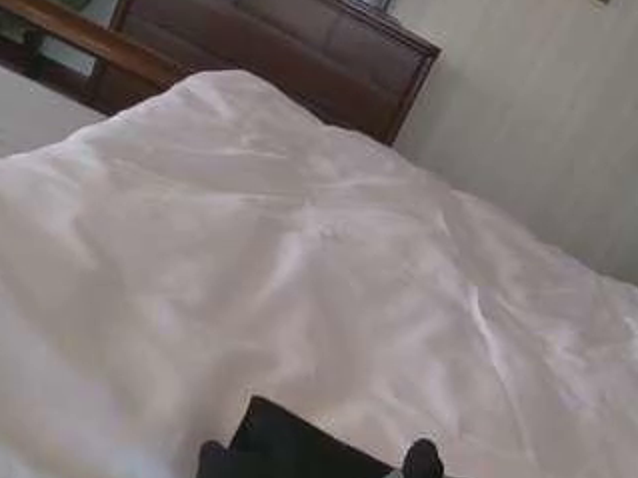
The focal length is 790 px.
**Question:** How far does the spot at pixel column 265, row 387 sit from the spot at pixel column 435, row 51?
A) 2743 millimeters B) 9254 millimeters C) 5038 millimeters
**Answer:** A

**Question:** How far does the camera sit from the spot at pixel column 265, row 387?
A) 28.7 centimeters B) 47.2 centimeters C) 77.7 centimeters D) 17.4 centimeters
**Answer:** B

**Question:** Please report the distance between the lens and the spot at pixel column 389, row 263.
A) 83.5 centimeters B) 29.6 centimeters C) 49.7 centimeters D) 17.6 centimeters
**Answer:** A

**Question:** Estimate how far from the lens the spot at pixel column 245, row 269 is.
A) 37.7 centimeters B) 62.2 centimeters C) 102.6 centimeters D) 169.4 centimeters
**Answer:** B

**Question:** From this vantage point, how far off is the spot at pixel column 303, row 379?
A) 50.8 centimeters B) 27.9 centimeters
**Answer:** A

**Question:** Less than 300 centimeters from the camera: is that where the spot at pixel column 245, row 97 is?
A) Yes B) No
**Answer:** A

